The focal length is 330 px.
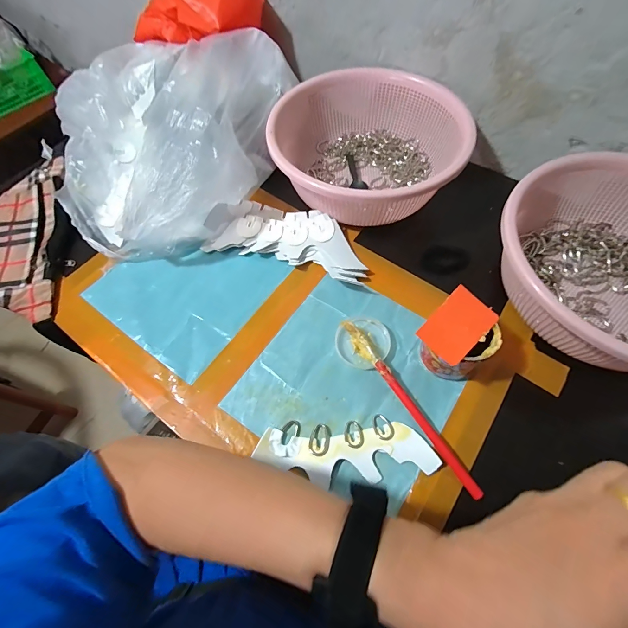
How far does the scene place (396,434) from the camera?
0.355 meters

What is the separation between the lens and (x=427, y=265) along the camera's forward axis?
0.468 metres

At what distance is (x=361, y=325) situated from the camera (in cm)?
42.2

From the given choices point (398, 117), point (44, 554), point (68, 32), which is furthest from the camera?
point (68, 32)

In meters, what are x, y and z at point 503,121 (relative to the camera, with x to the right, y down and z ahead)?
(0.284, -0.289, 0.495)

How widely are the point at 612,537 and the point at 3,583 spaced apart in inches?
11.09

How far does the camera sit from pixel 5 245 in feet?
1.619

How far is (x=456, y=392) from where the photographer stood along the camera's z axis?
0.377 metres

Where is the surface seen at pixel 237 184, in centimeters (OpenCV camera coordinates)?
(-10.2, -17.2, 43.6)

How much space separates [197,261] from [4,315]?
1.329m

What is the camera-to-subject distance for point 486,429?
0.361 m

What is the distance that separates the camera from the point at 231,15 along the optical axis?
1.680 ft

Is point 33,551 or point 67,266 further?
point 67,266

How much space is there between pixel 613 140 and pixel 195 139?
1.780ft

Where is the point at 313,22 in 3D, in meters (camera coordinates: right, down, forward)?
(0.000, -0.484, 0.547)

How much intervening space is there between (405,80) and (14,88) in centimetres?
128.3

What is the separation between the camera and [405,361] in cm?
39.9

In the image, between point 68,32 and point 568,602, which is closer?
point 568,602

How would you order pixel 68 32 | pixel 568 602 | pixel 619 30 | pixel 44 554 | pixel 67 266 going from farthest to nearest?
pixel 68 32 > pixel 67 266 > pixel 619 30 > pixel 44 554 > pixel 568 602

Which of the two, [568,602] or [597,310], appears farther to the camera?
[597,310]

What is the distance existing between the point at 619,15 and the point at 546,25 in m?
0.068

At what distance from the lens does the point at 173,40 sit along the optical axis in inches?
21.82

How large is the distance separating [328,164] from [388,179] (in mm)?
108
